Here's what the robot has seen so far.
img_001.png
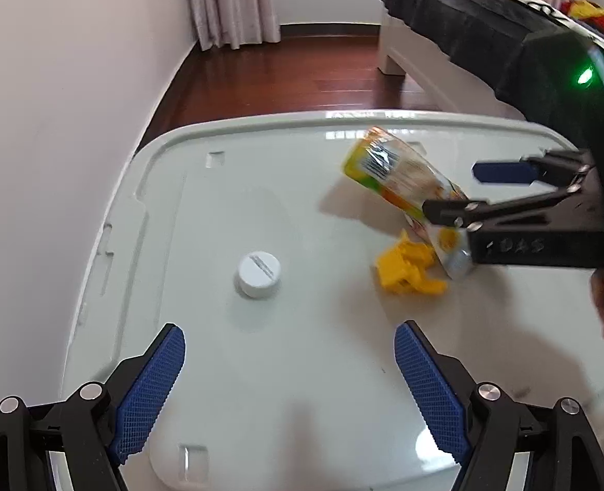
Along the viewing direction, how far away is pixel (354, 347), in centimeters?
20.4
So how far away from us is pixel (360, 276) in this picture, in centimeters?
23.9
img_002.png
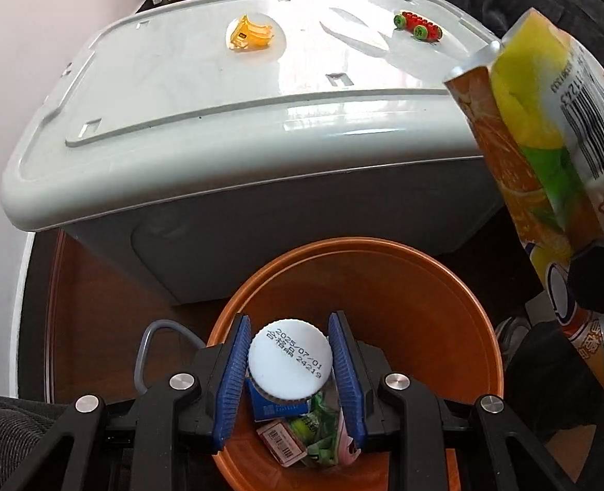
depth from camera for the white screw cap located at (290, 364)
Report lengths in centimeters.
10.6
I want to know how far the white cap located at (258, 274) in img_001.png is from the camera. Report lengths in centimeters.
22.5
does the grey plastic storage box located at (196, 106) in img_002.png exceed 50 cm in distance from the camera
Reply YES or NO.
NO
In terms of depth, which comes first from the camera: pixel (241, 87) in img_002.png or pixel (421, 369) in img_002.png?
pixel (241, 87) in img_002.png
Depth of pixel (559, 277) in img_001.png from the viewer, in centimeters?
23.1
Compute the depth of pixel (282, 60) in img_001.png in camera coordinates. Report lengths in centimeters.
144.4
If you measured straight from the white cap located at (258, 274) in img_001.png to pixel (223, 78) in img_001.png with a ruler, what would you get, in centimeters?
142.5
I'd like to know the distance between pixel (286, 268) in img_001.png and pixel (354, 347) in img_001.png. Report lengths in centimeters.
8.0
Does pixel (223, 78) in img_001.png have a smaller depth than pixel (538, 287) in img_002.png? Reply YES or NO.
NO
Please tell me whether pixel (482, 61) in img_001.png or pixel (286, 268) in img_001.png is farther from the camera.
pixel (482, 61) in img_001.png
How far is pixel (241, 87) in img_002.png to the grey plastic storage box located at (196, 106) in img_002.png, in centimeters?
4.2
